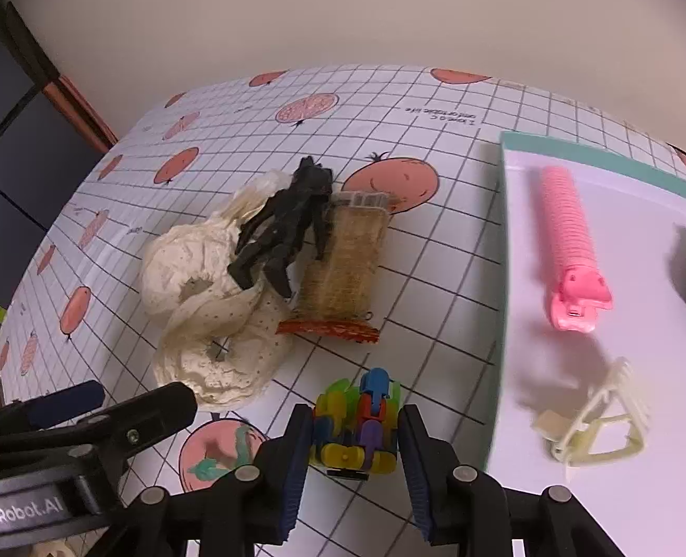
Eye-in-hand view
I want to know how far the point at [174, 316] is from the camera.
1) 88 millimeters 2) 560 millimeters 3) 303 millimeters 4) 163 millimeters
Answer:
4
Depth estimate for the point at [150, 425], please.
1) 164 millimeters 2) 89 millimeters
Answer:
2
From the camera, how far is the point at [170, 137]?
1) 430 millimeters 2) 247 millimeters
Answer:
1
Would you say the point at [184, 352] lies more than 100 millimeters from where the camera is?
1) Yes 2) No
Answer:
1
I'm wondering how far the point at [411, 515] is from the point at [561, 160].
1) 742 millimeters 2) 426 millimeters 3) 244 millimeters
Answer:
3
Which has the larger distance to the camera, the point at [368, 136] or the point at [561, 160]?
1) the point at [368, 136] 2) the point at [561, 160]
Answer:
1
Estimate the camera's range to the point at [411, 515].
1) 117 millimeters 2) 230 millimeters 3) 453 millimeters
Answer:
1
